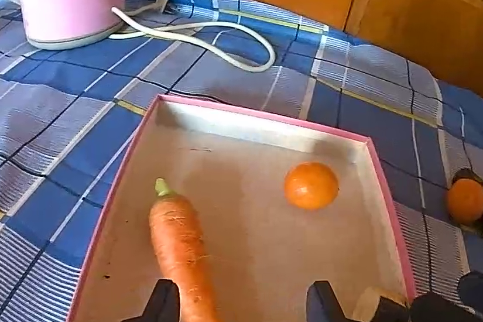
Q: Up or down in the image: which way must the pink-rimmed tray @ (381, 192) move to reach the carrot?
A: down
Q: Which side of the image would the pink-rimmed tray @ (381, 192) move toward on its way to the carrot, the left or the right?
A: left
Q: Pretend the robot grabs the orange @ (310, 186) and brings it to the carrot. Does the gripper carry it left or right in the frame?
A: left
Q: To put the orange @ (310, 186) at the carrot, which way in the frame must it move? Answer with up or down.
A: down
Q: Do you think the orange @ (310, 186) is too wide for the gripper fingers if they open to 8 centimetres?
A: no
